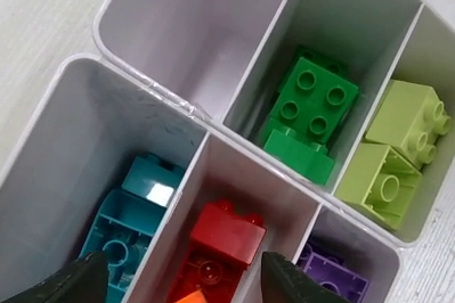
Which vertical direction in the frame gets the purple brick at (333, 275) over to the stored green brick at (315, 98)? Up.
With fingers that open to 50 mm, is the stored green brick at (315, 98) too wide for the gripper to close around it? Reply YES or NO. NO.
